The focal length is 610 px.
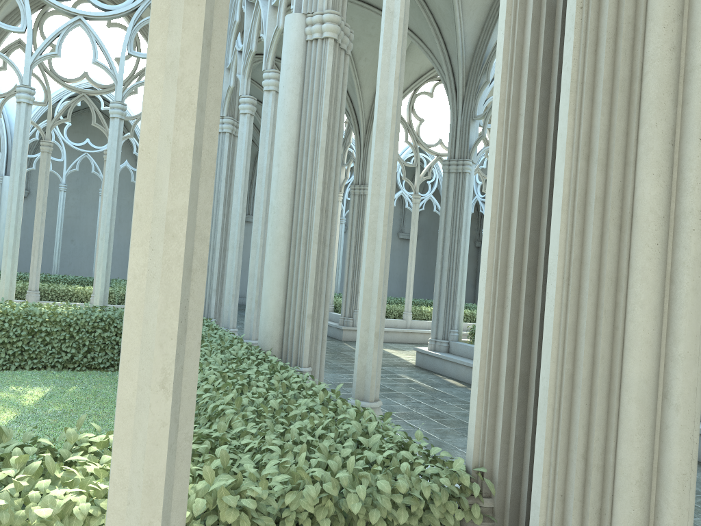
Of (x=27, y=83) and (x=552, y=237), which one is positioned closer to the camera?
(x=552, y=237)

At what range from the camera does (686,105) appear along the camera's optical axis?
2.04m

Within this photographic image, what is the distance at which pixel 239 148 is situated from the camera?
852 centimetres

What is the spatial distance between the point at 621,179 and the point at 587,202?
5.3 inches

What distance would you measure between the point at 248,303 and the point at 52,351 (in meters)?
2.96

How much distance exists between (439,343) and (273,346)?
6.53m

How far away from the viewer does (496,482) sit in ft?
8.07

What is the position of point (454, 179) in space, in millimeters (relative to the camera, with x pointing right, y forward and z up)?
(2001, 11713, 1618)

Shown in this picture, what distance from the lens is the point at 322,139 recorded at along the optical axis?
554 cm

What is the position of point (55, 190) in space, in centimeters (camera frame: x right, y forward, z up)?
(-1198, 2463, 293)

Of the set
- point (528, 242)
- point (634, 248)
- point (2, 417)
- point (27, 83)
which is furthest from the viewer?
point (27, 83)

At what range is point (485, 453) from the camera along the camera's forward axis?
248cm

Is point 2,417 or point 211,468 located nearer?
point 211,468

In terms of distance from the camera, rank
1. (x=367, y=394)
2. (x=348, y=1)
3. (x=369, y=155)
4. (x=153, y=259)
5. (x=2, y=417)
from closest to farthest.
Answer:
1. (x=153, y=259)
2. (x=367, y=394)
3. (x=2, y=417)
4. (x=348, y=1)
5. (x=369, y=155)

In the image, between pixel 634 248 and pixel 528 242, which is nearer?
pixel 634 248

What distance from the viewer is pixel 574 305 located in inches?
83.7

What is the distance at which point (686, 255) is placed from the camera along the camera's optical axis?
79.0 inches

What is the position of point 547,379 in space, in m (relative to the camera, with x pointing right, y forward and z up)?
(0.69, 2.13, -0.41)

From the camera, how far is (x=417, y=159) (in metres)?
16.8

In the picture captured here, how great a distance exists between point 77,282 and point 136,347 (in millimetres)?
20568

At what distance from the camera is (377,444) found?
109 inches

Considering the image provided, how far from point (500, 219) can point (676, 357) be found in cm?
84

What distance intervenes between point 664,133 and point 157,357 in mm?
1767
